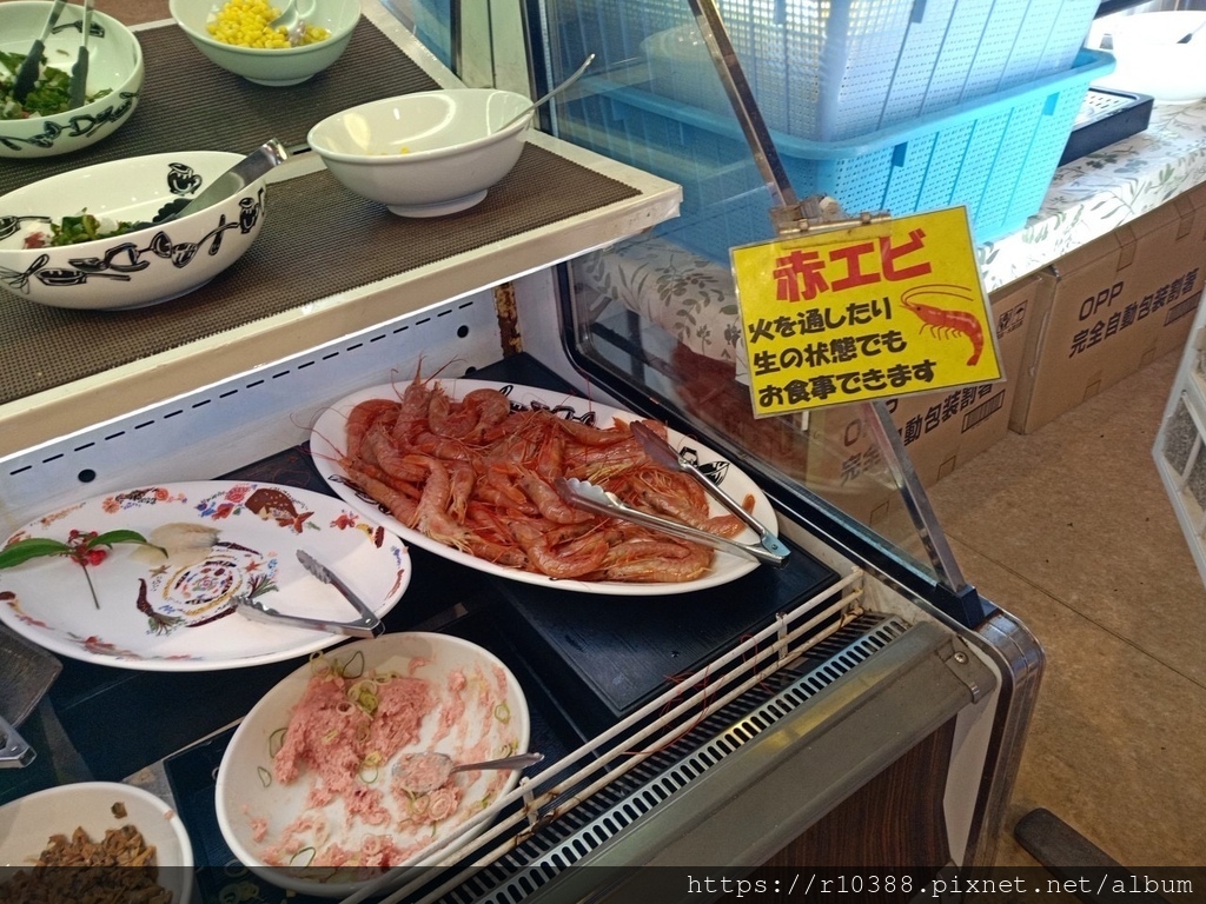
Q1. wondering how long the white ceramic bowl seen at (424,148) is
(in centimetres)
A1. 15.9

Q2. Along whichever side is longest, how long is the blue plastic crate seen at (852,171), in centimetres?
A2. 51.7

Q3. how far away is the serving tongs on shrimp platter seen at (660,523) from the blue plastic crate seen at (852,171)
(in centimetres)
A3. 44.3

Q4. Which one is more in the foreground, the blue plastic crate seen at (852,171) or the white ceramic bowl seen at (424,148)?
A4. white ceramic bowl

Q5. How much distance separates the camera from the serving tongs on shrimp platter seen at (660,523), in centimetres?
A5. 106.2

